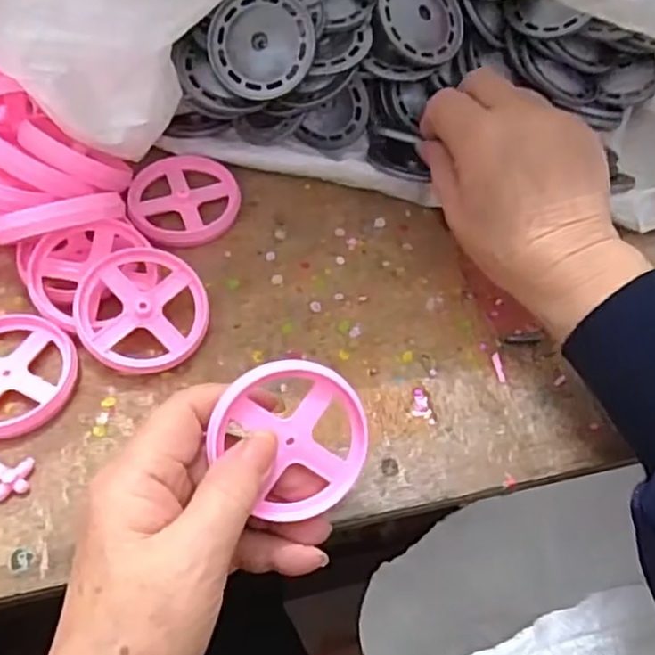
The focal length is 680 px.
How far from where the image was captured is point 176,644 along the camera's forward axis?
22.3cm

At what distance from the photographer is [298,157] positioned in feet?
1.339

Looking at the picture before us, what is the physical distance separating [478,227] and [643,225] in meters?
0.136

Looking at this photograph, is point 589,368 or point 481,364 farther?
point 481,364

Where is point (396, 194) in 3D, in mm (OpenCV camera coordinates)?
(43, -83, 418)

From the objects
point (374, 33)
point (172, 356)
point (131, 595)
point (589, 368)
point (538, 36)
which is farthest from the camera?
point (538, 36)

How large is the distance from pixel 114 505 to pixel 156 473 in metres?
0.018

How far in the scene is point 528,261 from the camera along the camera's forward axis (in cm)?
31.6

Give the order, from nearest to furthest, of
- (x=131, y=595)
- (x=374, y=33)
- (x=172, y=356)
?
(x=131, y=595)
(x=172, y=356)
(x=374, y=33)

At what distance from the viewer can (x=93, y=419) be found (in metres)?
0.330

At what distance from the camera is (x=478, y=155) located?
321mm

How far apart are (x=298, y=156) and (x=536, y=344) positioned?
178 mm

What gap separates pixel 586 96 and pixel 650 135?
68mm

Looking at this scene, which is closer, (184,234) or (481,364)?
(481,364)

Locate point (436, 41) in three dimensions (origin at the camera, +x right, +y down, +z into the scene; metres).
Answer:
(0.065, -0.170, 0.397)

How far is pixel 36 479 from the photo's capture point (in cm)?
31.2

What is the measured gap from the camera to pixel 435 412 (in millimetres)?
340

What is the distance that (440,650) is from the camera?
44.4 cm

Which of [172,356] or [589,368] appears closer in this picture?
[589,368]

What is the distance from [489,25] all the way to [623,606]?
34.9 cm

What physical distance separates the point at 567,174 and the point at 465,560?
25.8cm

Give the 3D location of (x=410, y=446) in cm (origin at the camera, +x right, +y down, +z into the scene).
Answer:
(4.0, 5.8, 32.9)

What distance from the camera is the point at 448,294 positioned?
1.249 feet
